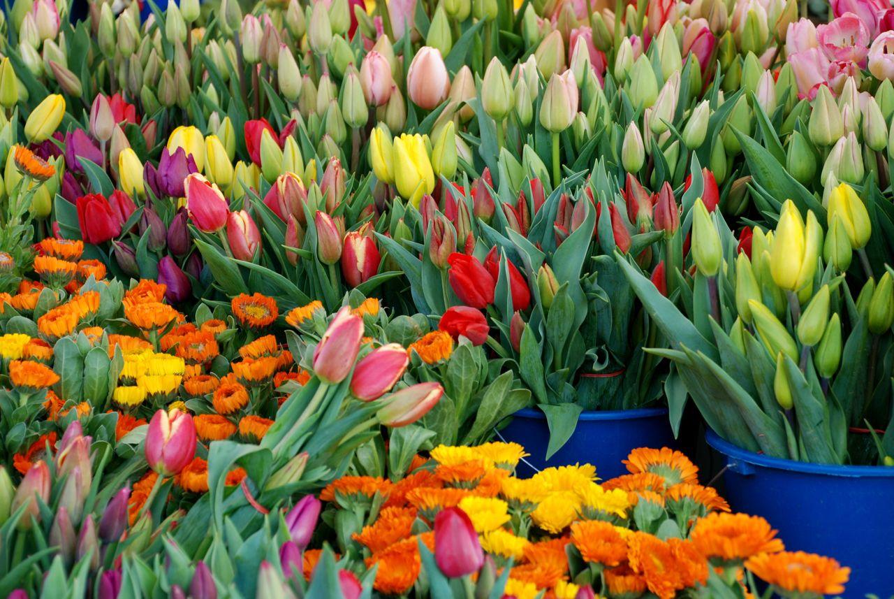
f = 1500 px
The real width of the pink tulip at pixel 338,347 is roughly 3 cm.
At full length, the orange marigold at pixel 734,537 measures close to 6 cm.
Relative to the camera, the orange marigold at pixel 734,537 sits at a depth of 103 cm.
